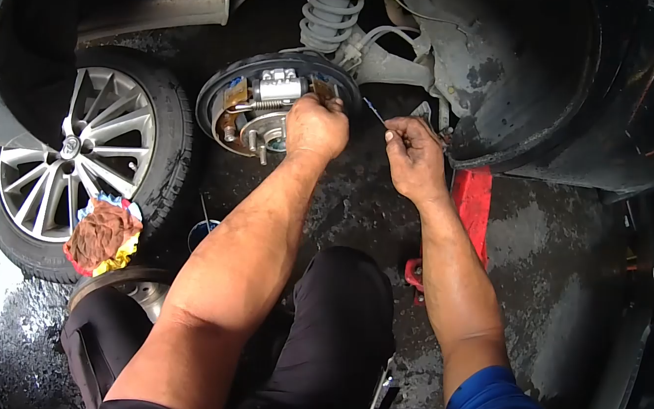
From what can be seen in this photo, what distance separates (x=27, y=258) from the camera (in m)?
0.382

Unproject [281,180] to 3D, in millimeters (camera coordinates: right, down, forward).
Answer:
(-48, -25, 318)

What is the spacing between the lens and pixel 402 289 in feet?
2.887

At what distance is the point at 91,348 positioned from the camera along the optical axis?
292 millimetres

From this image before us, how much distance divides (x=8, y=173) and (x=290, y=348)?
748 millimetres

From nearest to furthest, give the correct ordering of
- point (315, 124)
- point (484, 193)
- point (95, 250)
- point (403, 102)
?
point (315, 124) → point (95, 250) → point (484, 193) → point (403, 102)

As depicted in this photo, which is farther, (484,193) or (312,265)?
(484,193)

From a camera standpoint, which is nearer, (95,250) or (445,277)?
(445,277)

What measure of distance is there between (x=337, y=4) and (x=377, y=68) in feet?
0.640

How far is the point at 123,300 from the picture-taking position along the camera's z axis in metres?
0.375

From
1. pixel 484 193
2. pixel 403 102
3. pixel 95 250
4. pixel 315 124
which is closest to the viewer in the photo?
pixel 315 124

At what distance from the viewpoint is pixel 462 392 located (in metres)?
0.276

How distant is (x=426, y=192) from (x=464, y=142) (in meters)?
0.376

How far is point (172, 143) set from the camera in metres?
0.548

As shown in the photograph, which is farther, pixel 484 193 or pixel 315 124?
pixel 484 193

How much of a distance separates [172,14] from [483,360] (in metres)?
0.690

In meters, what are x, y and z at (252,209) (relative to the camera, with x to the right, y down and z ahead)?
(-0.075, 0.005, 0.302)

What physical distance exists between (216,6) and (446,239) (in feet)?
1.713

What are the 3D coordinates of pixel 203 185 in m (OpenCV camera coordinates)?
(-0.318, -0.049, 0.736)

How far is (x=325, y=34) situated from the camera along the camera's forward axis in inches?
20.57

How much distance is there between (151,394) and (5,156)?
72.0 centimetres

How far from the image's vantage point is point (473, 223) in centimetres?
82.4

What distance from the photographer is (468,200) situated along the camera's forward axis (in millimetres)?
814
